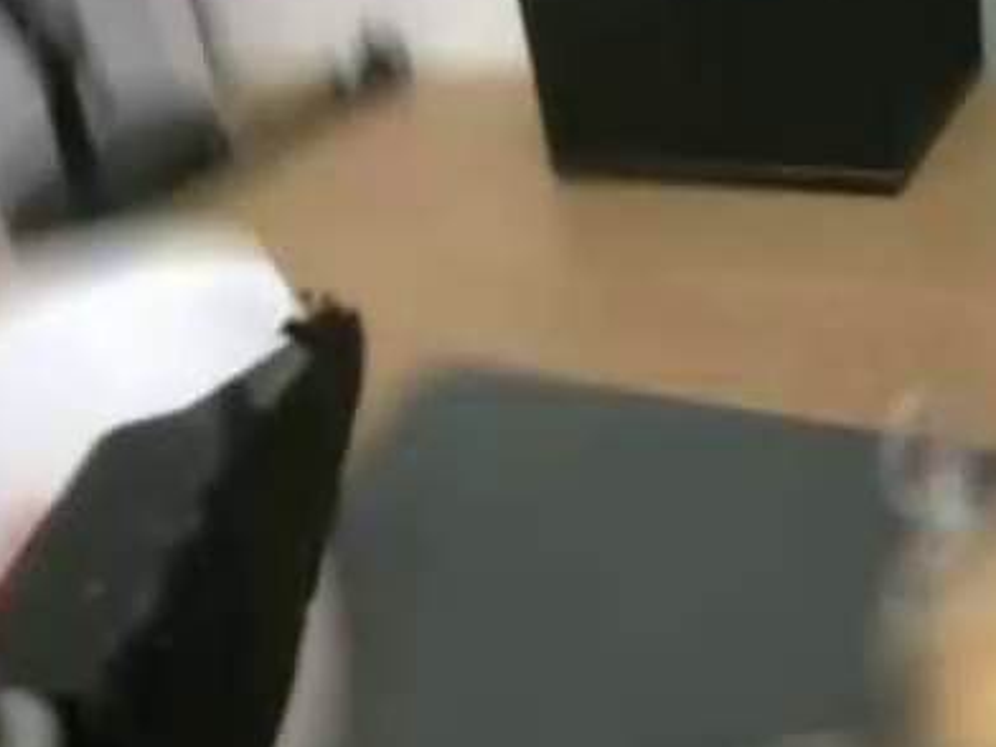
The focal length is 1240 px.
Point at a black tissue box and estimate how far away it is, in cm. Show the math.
Position in the image: (791, 41)
Edge pixels: (531, 56), (978, 4)
Span in the image = √((978 - 531)² + (56 - 4)²) = 450 px
Real span ≈ 22.1 cm
Distance from the camera = focal length · real span / span in the image = 1240 · 22.1 / 450 = 60.9 cm
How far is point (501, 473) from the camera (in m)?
0.465
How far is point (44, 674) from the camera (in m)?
0.078
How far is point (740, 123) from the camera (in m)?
0.584
